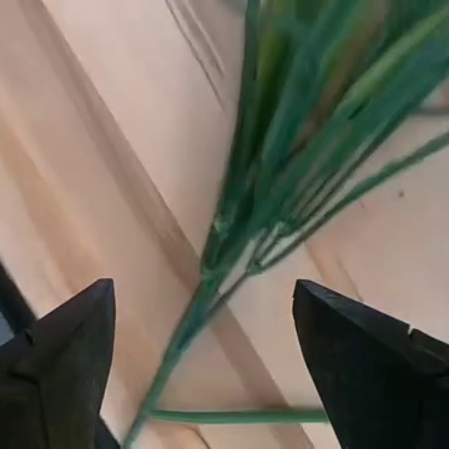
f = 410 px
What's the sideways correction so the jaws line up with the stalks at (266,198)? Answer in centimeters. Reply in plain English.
Compared with the fingertips, the stalks at (266,198) sits off to the side by 1.9 cm right.

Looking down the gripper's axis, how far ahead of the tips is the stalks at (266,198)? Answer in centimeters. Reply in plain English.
To be level with the stalks at (266,198), the gripper must still advance 2.8 cm.

